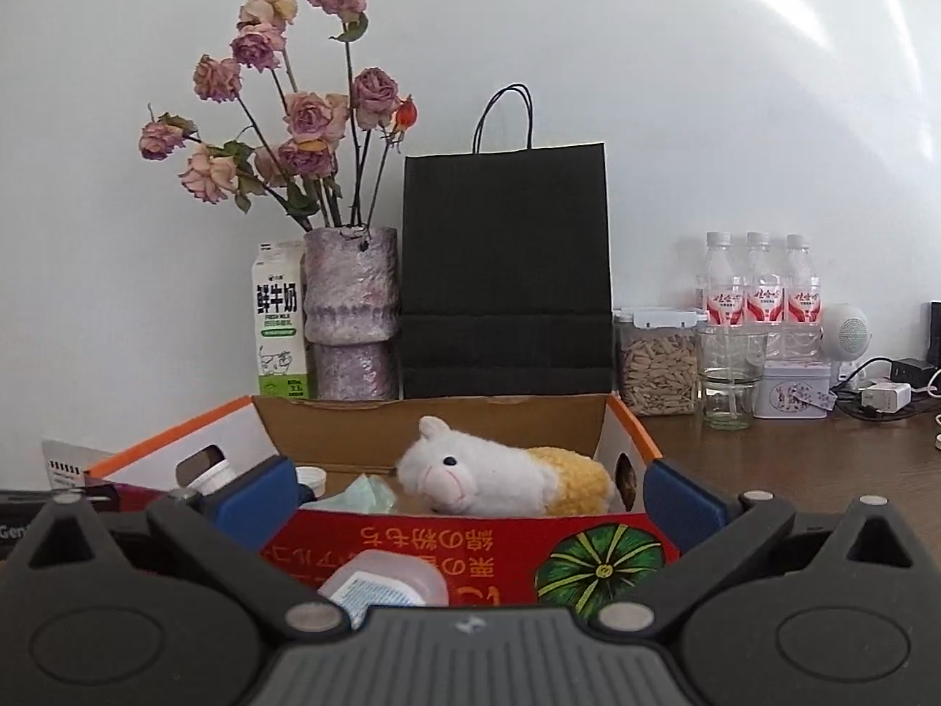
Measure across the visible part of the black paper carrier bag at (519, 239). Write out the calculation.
True size ≈ 24.9 cm
Opposite edges: (402, 242), (608, 237)
Size in the image = √((608 - 402)² + (242 - 237)²) = 206 px
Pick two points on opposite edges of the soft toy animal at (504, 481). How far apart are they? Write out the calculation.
True size ≈ 12.4 cm
Opposite edges: (403, 456), (616, 509)
Size in the image = √((616 - 403)² + (509 - 456)²) = 219 px
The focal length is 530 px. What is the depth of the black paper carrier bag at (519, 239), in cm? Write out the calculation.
Depth = focal length · true size / size in the image = 530 · 24.9 / 206 = 64.1 cm
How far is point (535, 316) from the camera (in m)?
0.627
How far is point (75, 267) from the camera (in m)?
0.889
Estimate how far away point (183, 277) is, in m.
0.836
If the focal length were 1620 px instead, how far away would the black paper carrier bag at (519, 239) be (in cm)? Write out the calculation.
Depth = focal length · true size / size in the image = 1620 · 24.9 / 206 = 195.8 cm
